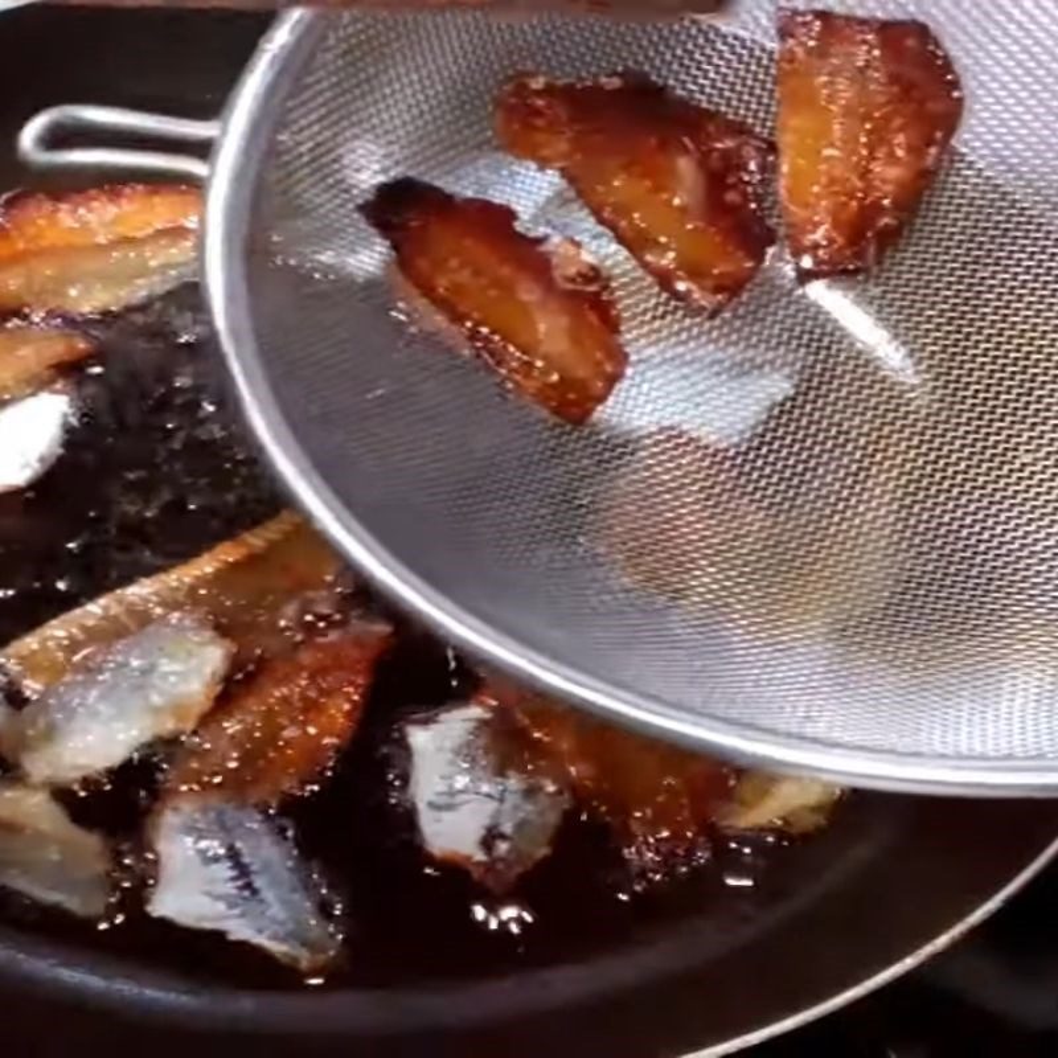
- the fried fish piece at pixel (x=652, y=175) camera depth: 54 centimeters
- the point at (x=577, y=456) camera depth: 55 centimeters
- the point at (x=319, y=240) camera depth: 54 centimeters
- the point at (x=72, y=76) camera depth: 62 centimeters
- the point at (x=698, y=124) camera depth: 54 centimeters
